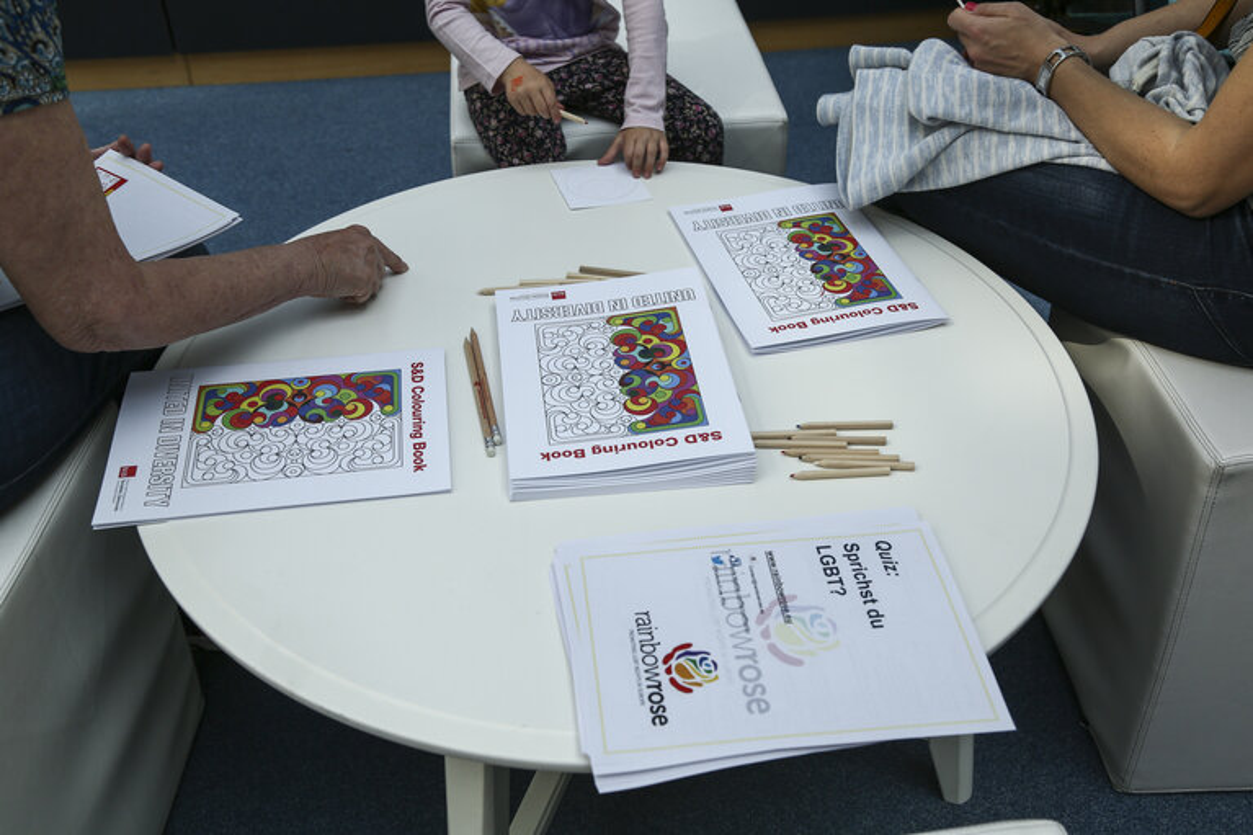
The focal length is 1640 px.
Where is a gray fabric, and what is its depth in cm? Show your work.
Pixel: (980, 115)
Endpoints: (837, 138), (1226, 75)
Size in pixels = sqrt((1226 - 837)**2 + (138 - 75)**2) = 394 px
Real size ~ 39.7 cm
Depth = focal length * real size / size in pixels = 1640 * 39.7 / 394 = 165.2 cm
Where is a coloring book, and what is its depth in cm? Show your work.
Pixel: (275, 435)
Endpoints: (108, 461), (445, 412)
Size in pixels = sqrt((445 - 108)**2 + (461 - 412)**2) = 341 px
Real size ~ 29.9 cm
Depth = focal length * real size / size in pixels = 1640 * 29.9 / 341 = 143.8 cm
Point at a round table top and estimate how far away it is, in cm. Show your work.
Pixel: (487, 556)
Endpoints: (154, 562), (1075, 373)
Size in pixels = sqrt((1075 - 154)**2 + (562 - 373)**2) = 940 px
Real size ~ 78.8 cm
Depth = focal length * real size / size in pixels = 1640 * 78.8 / 940 = 137.5 cm
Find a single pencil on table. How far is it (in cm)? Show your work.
Pixel: (486, 391)
Endpoints: (472, 329), (499, 445)
Size in pixels = sqrt((499 - 472)**2 + (445 - 329)**2) = 119 px
Real size ~ 10.5 cm
Depth = focal length * real size / size in pixels = 1640 * 10.5 / 119 = 144.7 cm
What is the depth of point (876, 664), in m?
1.249
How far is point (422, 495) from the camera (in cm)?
139.0
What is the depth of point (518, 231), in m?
1.730
